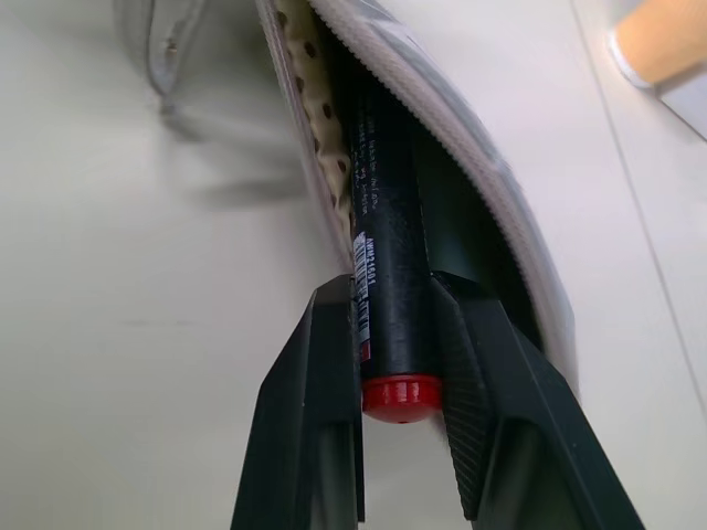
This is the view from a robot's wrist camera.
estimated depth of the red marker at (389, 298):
3.4 inches
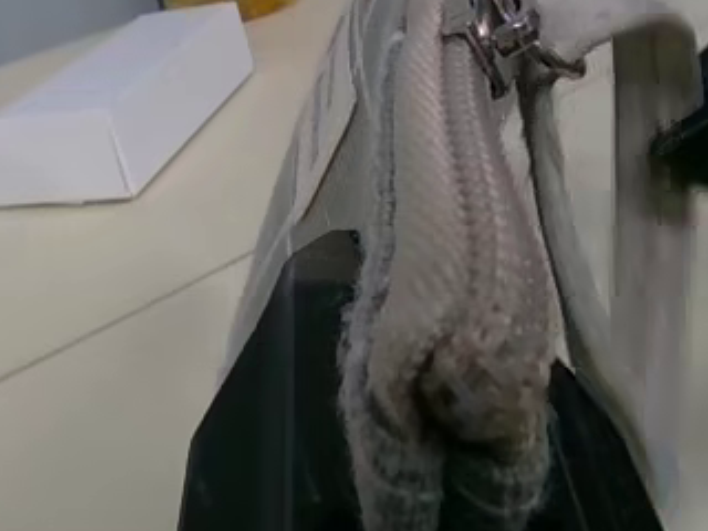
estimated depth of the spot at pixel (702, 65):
4.4 inches
